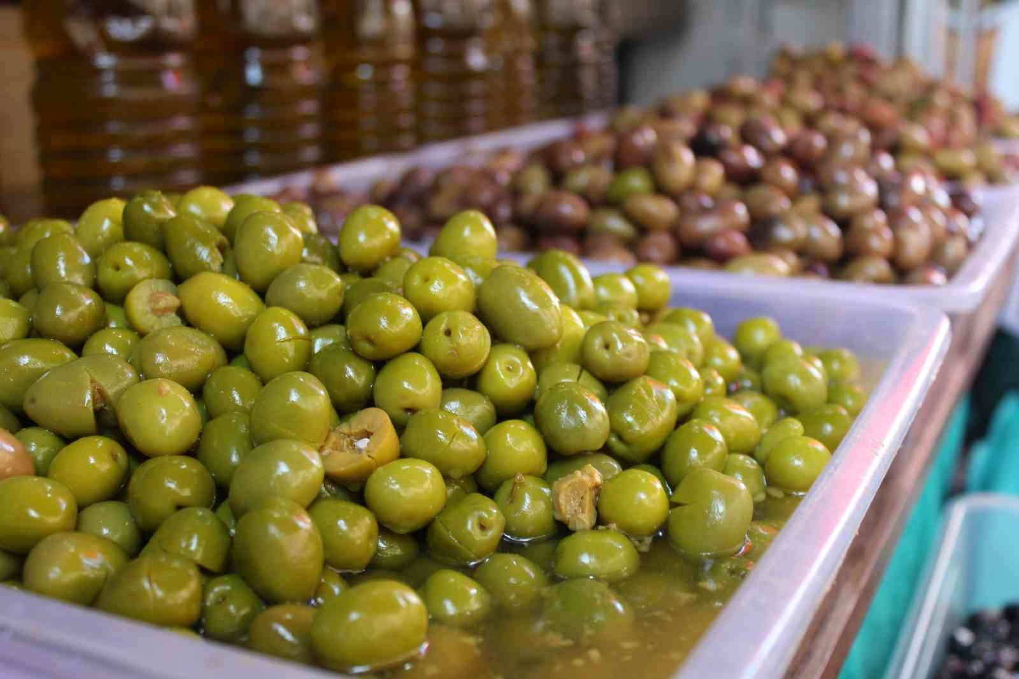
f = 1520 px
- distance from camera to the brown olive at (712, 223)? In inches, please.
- It's 21.1in away.
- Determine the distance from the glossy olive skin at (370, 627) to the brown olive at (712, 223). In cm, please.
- Roughly 27.7cm.
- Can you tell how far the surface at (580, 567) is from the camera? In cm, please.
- It's about 33.0cm away.
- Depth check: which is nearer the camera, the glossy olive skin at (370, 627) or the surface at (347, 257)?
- The glossy olive skin at (370, 627) is closest.
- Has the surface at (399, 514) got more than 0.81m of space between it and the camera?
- No
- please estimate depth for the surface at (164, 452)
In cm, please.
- The camera is 33.2cm from the surface at (164, 452).
